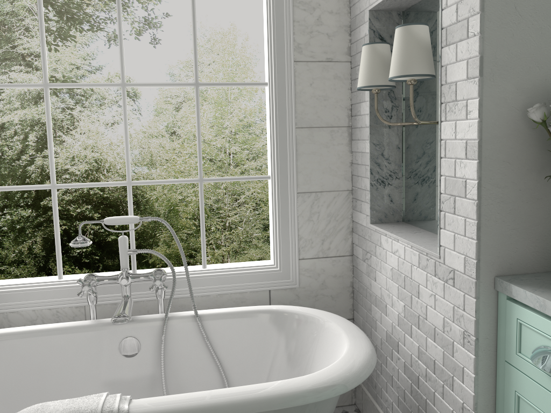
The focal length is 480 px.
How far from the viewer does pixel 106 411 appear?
1.51 m

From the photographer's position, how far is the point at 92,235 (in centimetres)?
743

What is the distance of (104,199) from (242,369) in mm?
5651

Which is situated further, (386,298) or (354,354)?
(386,298)

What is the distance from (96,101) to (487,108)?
673 centimetres

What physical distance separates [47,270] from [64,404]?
651 centimetres

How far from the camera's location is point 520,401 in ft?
5.02

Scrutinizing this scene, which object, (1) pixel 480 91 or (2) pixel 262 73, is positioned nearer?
(1) pixel 480 91

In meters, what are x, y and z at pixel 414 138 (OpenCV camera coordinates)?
(0.69, -0.24, 2.37)

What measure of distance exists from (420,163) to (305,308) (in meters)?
0.93

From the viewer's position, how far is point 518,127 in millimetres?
1573

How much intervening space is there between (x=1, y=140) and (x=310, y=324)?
649 centimetres

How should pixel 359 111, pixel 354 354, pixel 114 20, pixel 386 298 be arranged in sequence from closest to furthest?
pixel 354 354 → pixel 386 298 → pixel 359 111 → pixel 114 20

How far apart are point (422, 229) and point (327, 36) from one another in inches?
46.3

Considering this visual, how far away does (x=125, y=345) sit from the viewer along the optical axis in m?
2.31

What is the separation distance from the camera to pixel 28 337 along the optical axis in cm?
224

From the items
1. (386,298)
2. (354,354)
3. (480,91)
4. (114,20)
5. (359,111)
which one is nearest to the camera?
(480,91)

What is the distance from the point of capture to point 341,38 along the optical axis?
2.67 metres

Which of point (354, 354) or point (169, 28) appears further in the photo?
point (169, 28)

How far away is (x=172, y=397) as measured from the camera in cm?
162

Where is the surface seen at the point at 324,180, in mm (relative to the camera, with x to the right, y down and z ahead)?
(278, -35, 2726)

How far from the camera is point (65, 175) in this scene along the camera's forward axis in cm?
727

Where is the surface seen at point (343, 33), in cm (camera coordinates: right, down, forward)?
(38, -85, 266)
